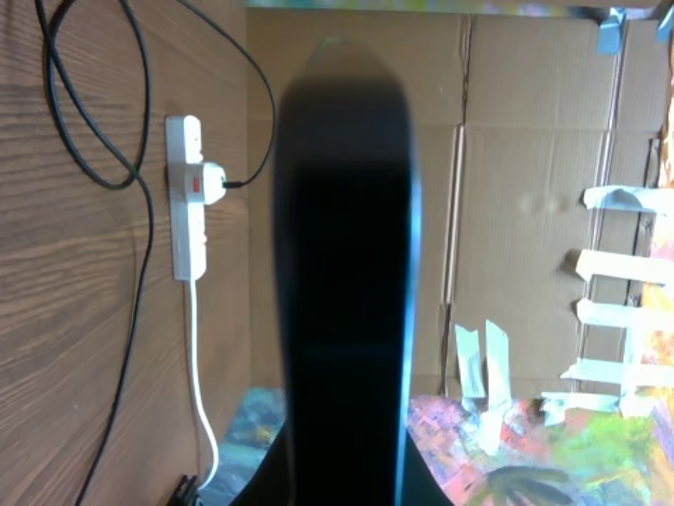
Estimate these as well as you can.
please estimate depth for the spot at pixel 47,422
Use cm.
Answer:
Maybe 35.5 cm.
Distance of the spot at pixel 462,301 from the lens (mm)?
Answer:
Maybe 999 mm.
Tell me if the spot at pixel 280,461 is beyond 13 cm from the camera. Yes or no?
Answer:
No.
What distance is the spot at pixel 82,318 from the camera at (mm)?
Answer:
Estimated at 395 mm.
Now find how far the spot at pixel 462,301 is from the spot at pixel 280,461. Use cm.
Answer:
~97.1 cm
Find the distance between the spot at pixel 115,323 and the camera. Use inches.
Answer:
About 17.8 in.
